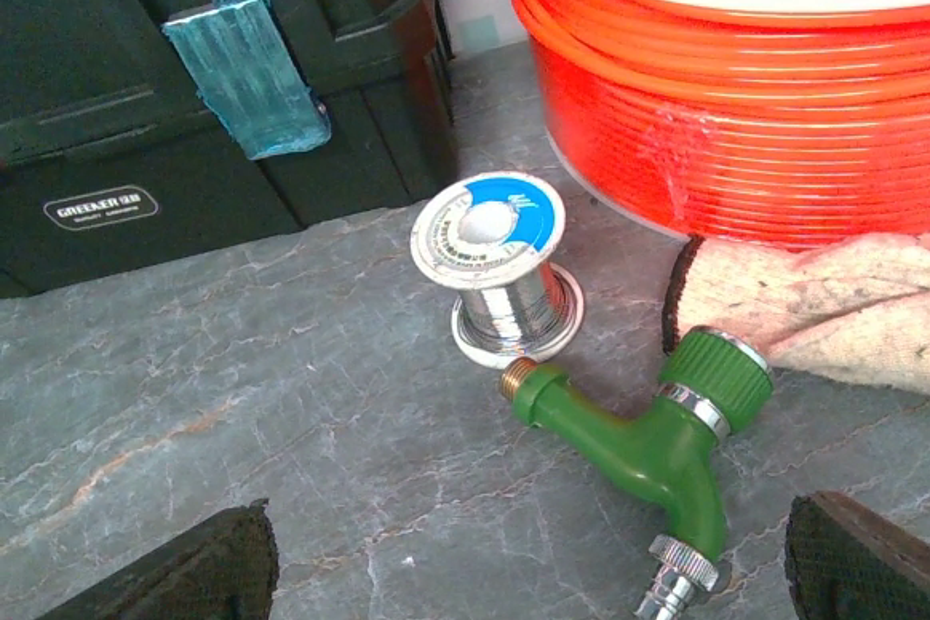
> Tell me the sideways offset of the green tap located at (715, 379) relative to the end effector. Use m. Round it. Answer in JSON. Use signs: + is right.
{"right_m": 0.07}
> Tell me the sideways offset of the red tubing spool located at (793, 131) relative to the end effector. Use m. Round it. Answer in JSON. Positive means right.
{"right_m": 0.10}
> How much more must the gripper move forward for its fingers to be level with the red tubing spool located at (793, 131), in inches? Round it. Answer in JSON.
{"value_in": 7}
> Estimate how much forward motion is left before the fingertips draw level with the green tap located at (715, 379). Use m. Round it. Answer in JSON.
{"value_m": 0.12}
